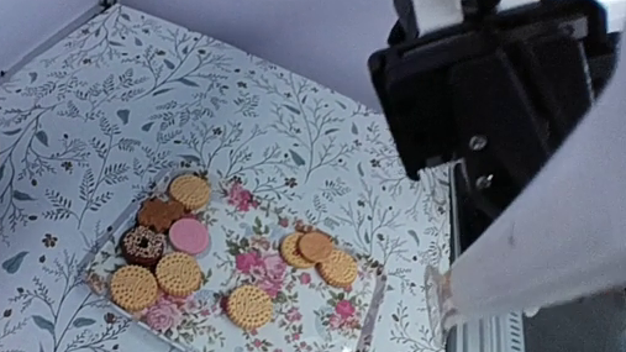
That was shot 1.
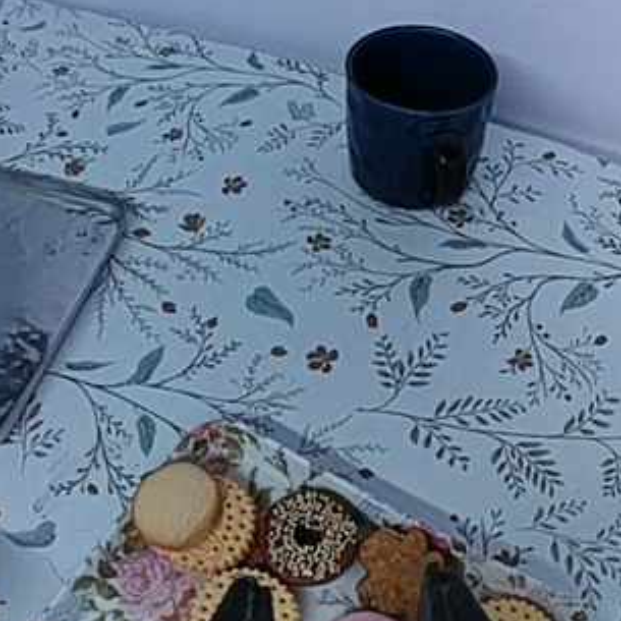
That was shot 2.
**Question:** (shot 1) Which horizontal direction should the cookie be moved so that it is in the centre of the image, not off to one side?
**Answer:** right

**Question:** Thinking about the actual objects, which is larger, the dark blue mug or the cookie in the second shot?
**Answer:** the dark blue mug

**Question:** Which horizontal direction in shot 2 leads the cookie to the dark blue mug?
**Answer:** right

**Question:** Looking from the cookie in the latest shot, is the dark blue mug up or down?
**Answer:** up

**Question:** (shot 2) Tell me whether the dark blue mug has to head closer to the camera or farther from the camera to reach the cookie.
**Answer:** closer

